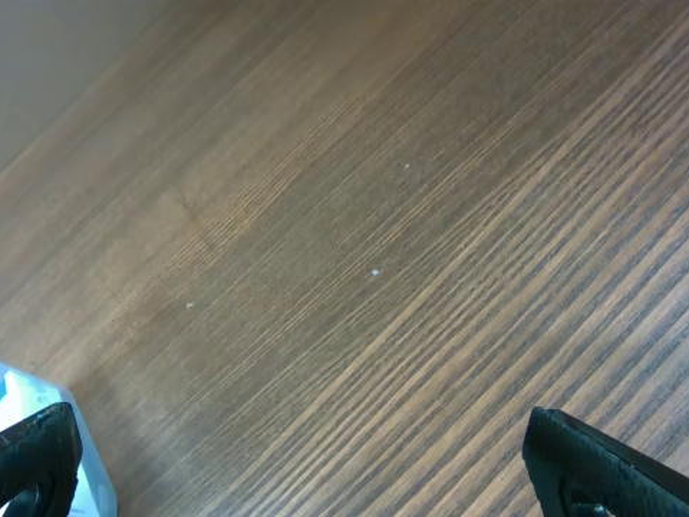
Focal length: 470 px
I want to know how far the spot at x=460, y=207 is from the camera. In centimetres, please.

Looking through the camera, the spot at x=460, y=207 is about 23.6 centimetres away.

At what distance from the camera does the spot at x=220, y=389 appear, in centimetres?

The distance from the camera to the spot at x=220, y=389 is 24.1 centimetres.

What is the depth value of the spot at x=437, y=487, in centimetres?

The spot at x=437, y=487 appears at a camera distance of 17.9 centimetres.

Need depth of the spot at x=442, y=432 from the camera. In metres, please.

The camera sees the spot at x=442, y=432 at a depth of 0.188 metres.

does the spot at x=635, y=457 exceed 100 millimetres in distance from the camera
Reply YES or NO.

NO.

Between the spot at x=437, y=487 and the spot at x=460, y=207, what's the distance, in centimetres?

distance from the spot at x=437, y=487 to the spot at x=460, y=207 is roughly 12.8 centimetres

